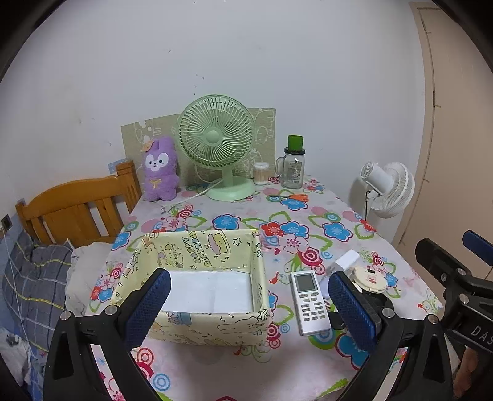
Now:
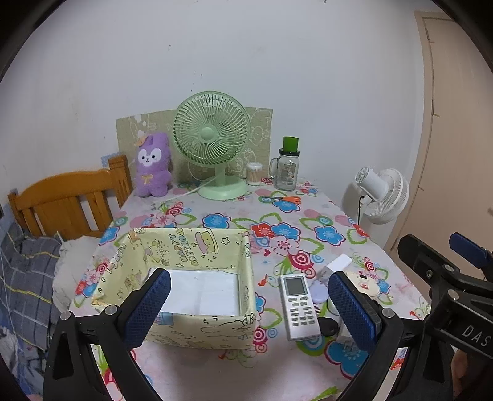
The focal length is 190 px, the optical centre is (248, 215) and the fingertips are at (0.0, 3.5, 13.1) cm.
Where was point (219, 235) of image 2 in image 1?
[230, 236]
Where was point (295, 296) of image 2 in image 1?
[306, 292]
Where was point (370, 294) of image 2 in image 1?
[378, 288]
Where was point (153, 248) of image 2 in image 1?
[166, 252]
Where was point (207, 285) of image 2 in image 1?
[220, 285]
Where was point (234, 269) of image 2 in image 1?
[246, 268]
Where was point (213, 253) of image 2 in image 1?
[226, 254]
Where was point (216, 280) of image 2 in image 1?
[228, 279]
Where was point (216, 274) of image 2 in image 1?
[228, 273]
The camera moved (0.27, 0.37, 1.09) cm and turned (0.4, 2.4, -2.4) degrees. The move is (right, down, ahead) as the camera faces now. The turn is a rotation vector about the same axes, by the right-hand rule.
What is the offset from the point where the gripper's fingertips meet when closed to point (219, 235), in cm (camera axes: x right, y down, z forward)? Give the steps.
Match in image 1: (230, 236)
Lens distortion: small
Corrected for the turn = (230, 236) rotated by (-0.4, -2.4, 2.4) degrees = (221, 237)
Shift in x = 221 - 219 = 2 px, too small to triangulate
Estimated depth ≈ 28.7 cm
Right of the camera = (x - centre x) * depth / focal length = (219 - 248) * 28.7 / 190 = -4.4 cm
Down from the camera = (y - centre y) * depth / focal length = (235 - 215) * 28.7 / 190 = 3.0 cm
Offset = (right, down, depth) - fingertips = (-4.4, 3.0, 28.7) - (0.0, 3.5, 13.1) = (-4.4, -0.5, 15.6) cm
Between the fingers? no
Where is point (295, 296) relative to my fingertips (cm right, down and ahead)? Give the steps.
Match in image 1: (306, 292)
Lens distortion: small
Corrected for the turn = (306, 292) rotated by (-0.4, -2.4, 2.4) degrees = (294, 295)
Shift in x = 294 - 295 = -1 px, too small to triangulate
Estimated depth ≈ 27.2 cm
Right of the camera ≈ 7.4 cm
Down from the camera ≈ 12.5 cm
Offset = (right, down, depth) - fingertips = (7.4, 12.5, 27.2) - (0.0, 3.5, 13.1) = (7.4, 9.0, 14.1) cm
Between the fingers? no
